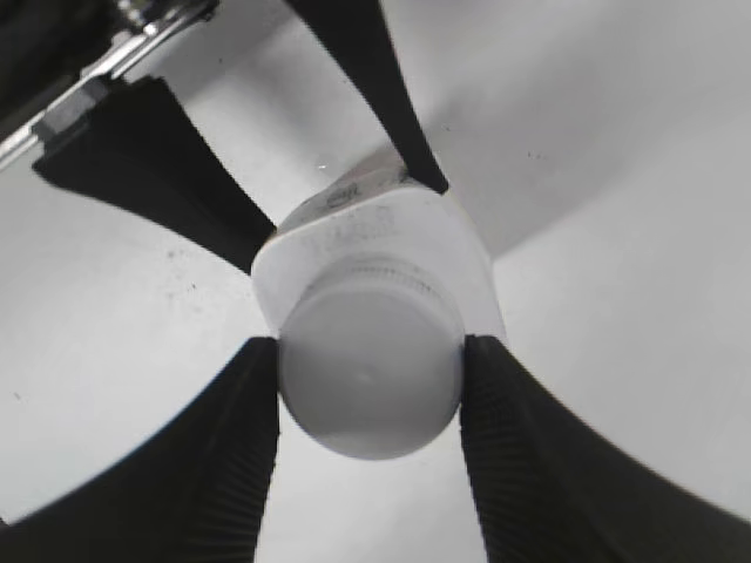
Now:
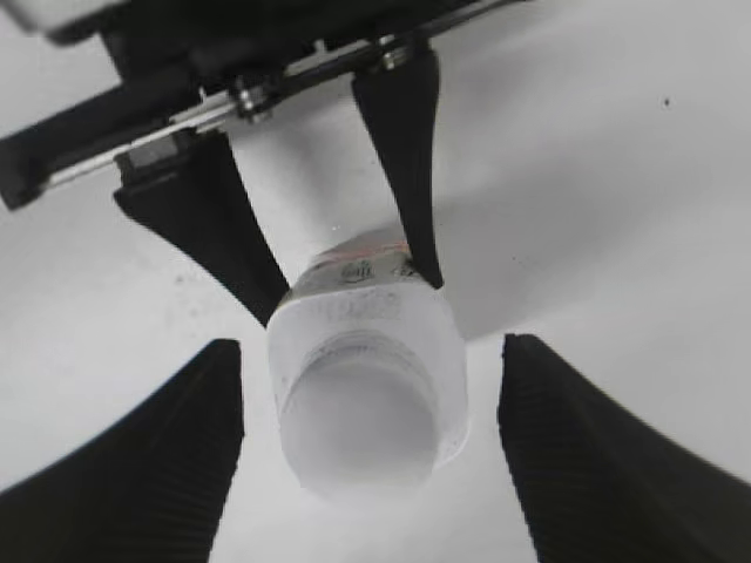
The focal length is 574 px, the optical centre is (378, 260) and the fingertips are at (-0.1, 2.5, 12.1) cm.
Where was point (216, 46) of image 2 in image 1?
out of view
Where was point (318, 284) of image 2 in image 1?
[300, 217]
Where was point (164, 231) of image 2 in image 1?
[104, 195]
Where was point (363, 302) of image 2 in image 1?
[350, 223]
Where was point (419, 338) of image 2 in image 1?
[425, 250]
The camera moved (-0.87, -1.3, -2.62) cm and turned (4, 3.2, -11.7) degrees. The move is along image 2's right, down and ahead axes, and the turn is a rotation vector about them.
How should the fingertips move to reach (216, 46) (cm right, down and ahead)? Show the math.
Same point in image 1: out of view, so can't triangulate
Depth: about 12.8 cm
Right of the camera = (x - centre x) * depth / focal length = (216 - 378) * 12.8 / 574 = -3.6 cm
Down from the camera = (y - centre y) * depth / focal length = (46 - 260) * 12.8 / 574 = -4.8 cm
From the fingertips = (right, down, depth) - fingertips = (-3.6, -4.8, 12.8) - (-0.1, 2.5, 12.1) = (-3.5, -7.3, 0.7) cm
Would the fingertips close on that exact spot? no
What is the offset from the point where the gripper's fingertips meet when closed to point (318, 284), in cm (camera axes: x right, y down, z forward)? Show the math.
Same point in image 1: (300, 217)
Lens distortion: small
Without the rotation = (300, 217) rotated by (-4, -3.2, 11.7) degrees = (274, 238)
Shift in y = 238 - 284 = -46 px
Pixels from centre = 238 - 260 = -22 px
Depth = (focal length * move down - pixels from centre * move ahead) / shift = (574 * (-1.3) - (-22) * (-2.62)) / (-46) = (-746.2 - 57.64) / (-46) = -803.84 / (-46) = 17.5 cm
Right of the camera = (x - centre x) * depth / focal length = (318 - 378) * 17.5 / 574 = -1.8 cm
Down from the camera = (y - centre y) * depth / focal length = (284 - 260) * 17.5 / 574 = 0.7 cm
From the fingertips = (right, down, depth) - fingertips = (-1.8, 0.7, 17.5) - (-0.1, 2.5, 12.1) = (-1.7, -1.8, 5.4) cm
Would the fingertips close on that exact spot? no
